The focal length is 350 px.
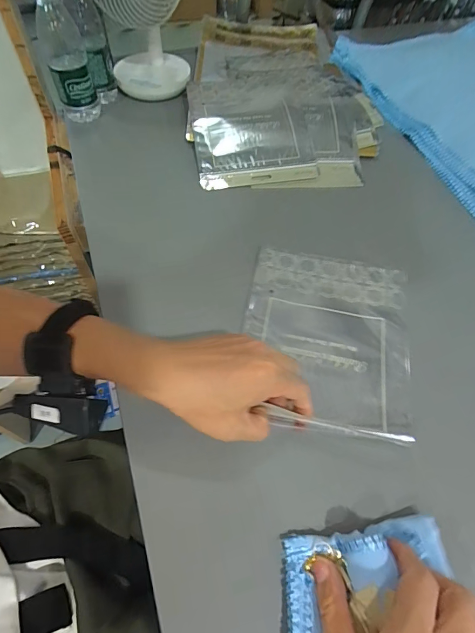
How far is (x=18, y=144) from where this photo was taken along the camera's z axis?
645 millimetres

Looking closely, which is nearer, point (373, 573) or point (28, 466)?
point (373, 573)

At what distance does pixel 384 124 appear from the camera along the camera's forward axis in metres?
0.586

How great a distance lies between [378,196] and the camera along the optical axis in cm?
55.2

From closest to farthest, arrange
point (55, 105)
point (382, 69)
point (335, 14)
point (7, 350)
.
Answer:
point (7, 350), point (55, 105), point (382, 69), point (335, 14)

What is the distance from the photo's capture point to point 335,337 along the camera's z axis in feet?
1.285

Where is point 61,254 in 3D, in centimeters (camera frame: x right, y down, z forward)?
(-33.5, -11.7, 67.5)

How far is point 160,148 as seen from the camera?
616mm

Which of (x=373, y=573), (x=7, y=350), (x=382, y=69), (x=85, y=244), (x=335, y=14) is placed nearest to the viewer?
(x=373, y=573)

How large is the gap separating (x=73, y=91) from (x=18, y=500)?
1.853 feet

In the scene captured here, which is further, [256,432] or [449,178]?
[449,178]

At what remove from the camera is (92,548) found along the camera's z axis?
35.8cm

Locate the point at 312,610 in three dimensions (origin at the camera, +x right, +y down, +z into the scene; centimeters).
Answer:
(5.4, 20.9, 25.2)

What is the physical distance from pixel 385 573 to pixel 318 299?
26.3 centimetres

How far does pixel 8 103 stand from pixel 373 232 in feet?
2.101

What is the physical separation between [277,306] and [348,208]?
268 millimetres

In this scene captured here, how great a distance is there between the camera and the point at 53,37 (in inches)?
20.60

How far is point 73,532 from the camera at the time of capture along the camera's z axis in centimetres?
35.2

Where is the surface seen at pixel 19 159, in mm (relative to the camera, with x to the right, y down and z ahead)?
(-410, -295, 665)

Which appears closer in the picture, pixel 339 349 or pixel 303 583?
pixel 303 583

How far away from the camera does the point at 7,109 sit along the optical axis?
0.593 metres

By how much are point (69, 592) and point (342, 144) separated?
64.5cm

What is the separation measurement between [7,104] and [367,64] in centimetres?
66.2
